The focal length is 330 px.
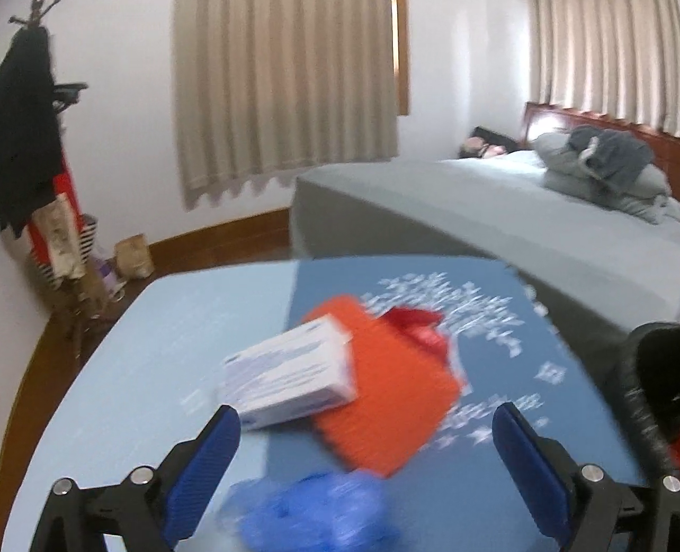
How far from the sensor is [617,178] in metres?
0.981

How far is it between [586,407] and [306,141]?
2109 millimetres

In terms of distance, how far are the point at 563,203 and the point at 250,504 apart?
140.1 cm

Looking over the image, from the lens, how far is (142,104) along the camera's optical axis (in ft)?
4.835

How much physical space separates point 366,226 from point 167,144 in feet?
4.585

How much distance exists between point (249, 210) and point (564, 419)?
83.64 inches

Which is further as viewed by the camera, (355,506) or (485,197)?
(485,197)

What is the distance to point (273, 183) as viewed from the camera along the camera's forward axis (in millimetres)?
2088

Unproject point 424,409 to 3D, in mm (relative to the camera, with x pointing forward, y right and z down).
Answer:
(191, 54, 85)

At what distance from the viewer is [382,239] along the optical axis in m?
1.096

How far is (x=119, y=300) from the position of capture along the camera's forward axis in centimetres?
154.3

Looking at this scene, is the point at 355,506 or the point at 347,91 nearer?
the point at 355,506

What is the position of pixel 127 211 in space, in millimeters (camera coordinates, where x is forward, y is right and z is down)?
(1687, -1323, -436)

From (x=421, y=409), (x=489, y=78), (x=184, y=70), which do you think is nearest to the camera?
(x=421, y=409)

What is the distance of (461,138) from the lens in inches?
105.25

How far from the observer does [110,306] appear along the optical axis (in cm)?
148.8

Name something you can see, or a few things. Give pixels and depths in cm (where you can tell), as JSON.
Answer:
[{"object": "coat rack", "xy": [33, 139]}, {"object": "bed", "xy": [525, 219], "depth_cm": 84.0}, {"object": "crumpled blue plastic wad", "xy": [313, 521], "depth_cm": 12.8}, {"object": "orange sheet", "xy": [393, 394], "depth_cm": 20.3}, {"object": "red crumpled wrapper", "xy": [419, 327], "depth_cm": 25.1}, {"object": "white carton", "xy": [287, 378], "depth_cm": 20.4}]

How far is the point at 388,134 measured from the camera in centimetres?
221.5
